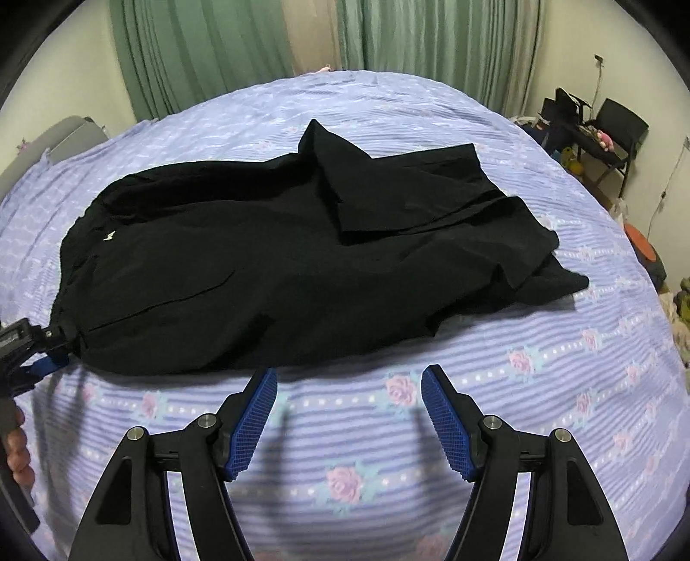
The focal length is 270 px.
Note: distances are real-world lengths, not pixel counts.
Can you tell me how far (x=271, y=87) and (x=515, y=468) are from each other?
1.05 m

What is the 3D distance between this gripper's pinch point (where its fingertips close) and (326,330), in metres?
0.03

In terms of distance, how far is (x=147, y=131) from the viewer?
2.259 feet

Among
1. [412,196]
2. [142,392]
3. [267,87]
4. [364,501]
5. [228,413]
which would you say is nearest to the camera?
[228,413]

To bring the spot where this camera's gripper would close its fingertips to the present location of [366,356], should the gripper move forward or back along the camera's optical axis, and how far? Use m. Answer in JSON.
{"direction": "forward", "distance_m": 0.029}

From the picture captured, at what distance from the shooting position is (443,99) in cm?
54.6

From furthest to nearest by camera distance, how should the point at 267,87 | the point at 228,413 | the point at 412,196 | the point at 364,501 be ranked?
the point at 267,87 → the point at 412,196 → the point at 364,501 → the point at 228,413

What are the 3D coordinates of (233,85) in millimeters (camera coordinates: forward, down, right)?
(1376, -1560, -854)

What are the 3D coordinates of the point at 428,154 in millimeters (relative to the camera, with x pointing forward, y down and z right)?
(274, -167, 95)

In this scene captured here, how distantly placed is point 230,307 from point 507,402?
0.618 ft

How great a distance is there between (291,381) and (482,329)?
0.13m

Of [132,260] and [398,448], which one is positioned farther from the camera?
[132,260]

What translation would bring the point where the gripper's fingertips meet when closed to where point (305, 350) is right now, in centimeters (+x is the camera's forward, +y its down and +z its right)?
(1.7, -0.6, -2.6)

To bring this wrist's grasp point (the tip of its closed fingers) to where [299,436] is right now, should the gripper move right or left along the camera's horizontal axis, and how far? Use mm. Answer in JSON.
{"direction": "left", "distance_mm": 28}

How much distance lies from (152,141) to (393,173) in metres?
0.69

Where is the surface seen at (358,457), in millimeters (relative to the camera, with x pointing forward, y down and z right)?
(124, 87, 5)

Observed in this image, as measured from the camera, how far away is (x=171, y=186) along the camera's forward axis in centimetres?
21.3

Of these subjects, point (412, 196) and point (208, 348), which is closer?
point (208, 348)

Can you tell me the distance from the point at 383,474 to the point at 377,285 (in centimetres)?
11.0

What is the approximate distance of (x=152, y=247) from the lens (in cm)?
19.7

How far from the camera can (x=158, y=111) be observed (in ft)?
4.37

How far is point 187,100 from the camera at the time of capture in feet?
4.48

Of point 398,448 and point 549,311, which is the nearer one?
point 398,448

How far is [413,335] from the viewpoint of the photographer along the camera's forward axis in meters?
0.16

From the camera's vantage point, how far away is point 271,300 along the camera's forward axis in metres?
0.16

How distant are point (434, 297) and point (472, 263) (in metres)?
0.04

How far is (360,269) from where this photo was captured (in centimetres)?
16.9
